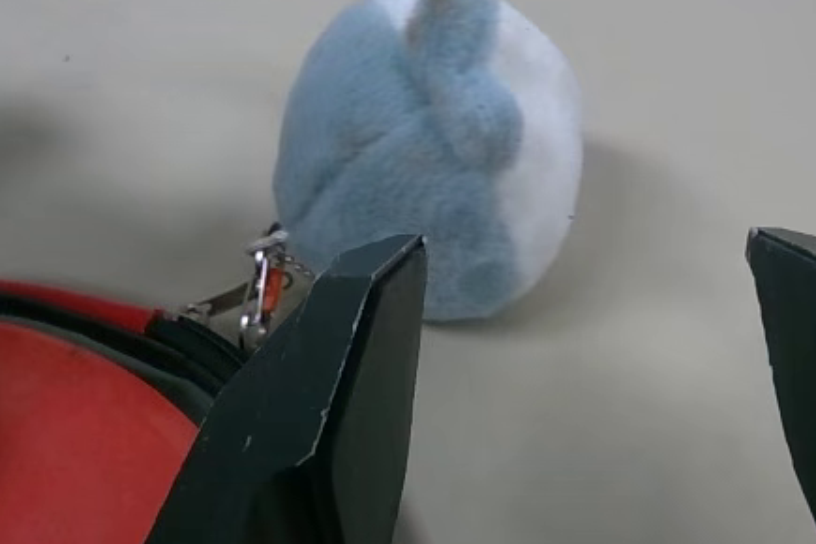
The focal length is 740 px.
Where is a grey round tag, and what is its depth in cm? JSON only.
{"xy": [428, 152], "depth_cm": 14.1}
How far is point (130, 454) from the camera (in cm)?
14.7
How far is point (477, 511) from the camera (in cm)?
14.8
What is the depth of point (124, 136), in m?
0.243
